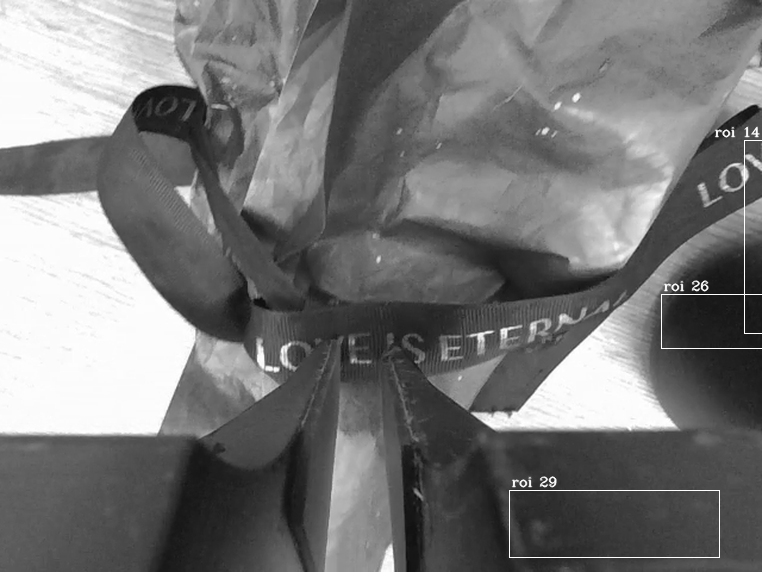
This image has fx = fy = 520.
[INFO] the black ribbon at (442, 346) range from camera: 14.6 centimeters
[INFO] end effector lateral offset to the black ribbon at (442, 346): 2.4 centimeters right
